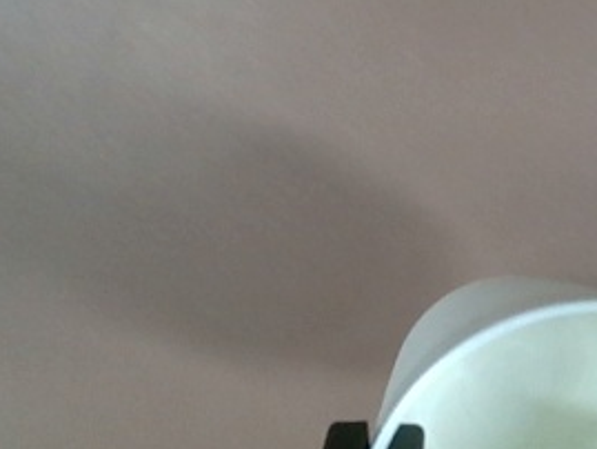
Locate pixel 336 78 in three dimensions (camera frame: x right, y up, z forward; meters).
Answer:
(0.012, 0.046, 0.273)

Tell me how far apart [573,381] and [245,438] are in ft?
0.429

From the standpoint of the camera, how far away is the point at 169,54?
0.280 meters

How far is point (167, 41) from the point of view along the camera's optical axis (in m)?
0.280

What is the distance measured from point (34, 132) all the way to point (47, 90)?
1.4 centimetres

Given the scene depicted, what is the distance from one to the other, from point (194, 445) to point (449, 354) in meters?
0.183

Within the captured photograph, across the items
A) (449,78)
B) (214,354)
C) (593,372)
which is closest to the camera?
(593,372)

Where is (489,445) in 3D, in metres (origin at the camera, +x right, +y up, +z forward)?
(0.047, -0.054, 0.207)

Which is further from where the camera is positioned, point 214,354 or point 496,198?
point 214,354

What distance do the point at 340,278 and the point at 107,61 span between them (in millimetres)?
102

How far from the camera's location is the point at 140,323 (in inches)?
11.60

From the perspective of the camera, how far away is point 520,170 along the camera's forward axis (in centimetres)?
26.9

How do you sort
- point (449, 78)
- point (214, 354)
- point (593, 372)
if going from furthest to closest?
point (214, 354) → point (449, 78) → point (593, 372)

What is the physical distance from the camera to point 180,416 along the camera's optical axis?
11.70 inches

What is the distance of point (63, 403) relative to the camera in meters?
0.303

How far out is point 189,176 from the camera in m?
0.285

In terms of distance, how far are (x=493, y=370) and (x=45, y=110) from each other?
168 mm

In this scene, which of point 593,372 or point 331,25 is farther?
point 331,25

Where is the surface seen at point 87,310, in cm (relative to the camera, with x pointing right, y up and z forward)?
(-6.8, -2.8, 29.7)

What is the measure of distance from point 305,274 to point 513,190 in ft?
0.239

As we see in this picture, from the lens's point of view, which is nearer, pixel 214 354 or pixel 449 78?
pixel 449 78

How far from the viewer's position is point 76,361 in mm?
300

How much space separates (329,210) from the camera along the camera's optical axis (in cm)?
28.0
